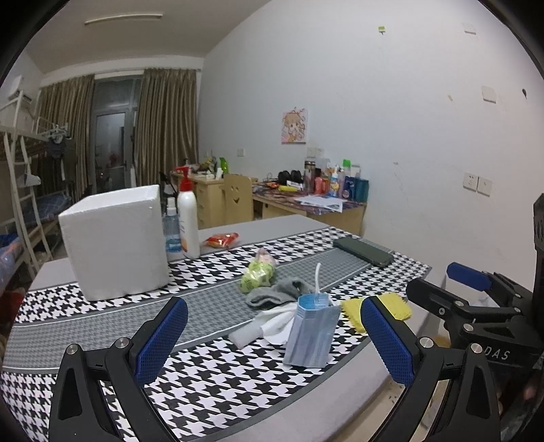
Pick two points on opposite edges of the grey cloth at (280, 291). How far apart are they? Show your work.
Actual size ≈ 9.7 cm
Endpoints: (246, 302), (308, 284)
Size in pixels = sqrt((308 - 246)^2 + (302 - 284)^2) = 65 px
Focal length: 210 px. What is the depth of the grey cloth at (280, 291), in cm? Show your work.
Distance = focal length * actual size / size in pixels = 210 * 9.7 / 65 = 31.3 cm
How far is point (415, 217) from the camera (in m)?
1.001
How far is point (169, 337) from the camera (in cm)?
8.2
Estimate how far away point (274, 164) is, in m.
1.893
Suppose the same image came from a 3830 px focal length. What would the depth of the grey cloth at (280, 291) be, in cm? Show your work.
Distance = focal length * actual size / size in pixels = 3830 * 9.7 / 65 = 571.6 cm
